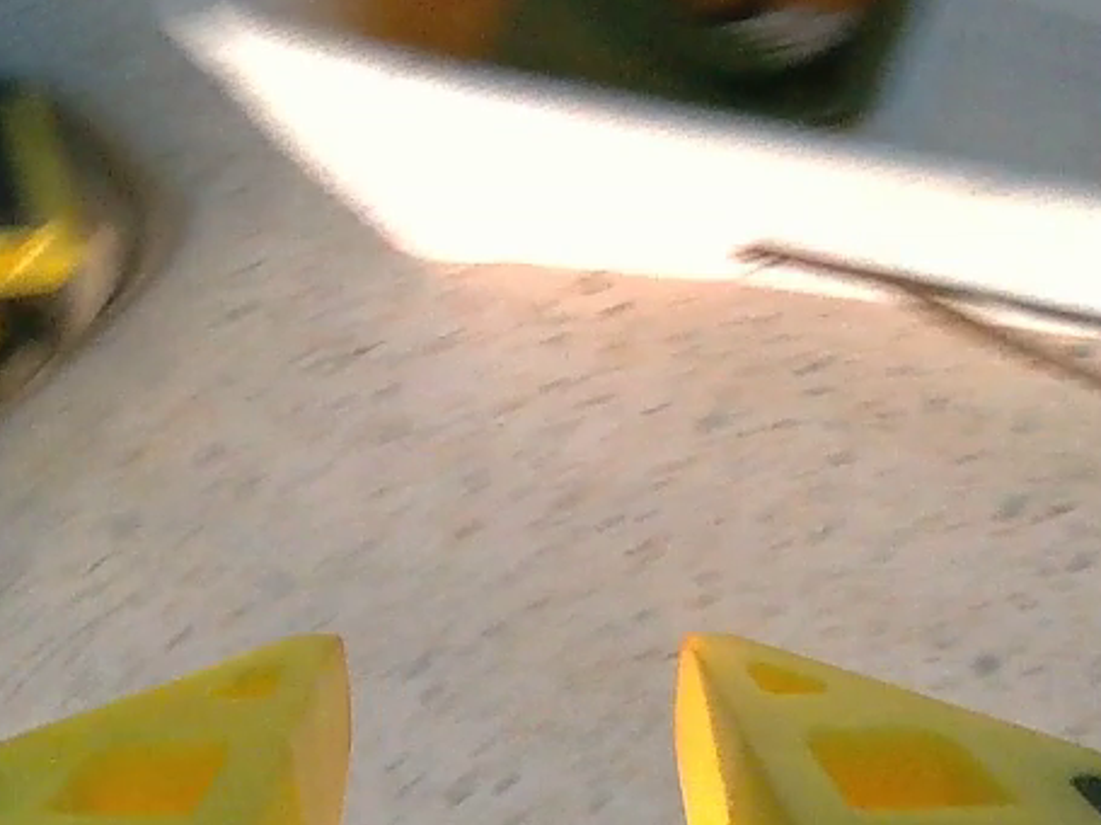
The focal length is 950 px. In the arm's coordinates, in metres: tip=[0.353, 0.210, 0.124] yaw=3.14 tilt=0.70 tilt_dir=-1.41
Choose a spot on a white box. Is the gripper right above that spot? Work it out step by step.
White box: at (1061, 151)
Spot straight below the gripper: (585, 615)
Offset right in the picture: about 0.104 m
Offset up in the picture: about 0.093 m
Picture right, in the arm's axes = (cos(yaw), sin(yaw)) = (cos(3.14), sin(3.14)) = (-1.000, 0.002)
Picture up, in the arm's axes = (-sin(yaw), cos(yaw)) = (-0.002, -1.000)
Move = offset right * picture right + offset up * picture up = 0.104 * (-1.000, 0.002) + 0.093 * (-0.002, -1.000) = (-0.104, -0.093) m
New position = tip + move = (0.353, 0.210) + (-0.104, -0.093) = (0.249, 0.117) m
Distance to move = sqrt((-0.104)^2 + (-0.093)^2) = 0.140 m
Lined up (within 0.02 m)? 0.140 >= 0.02, so no
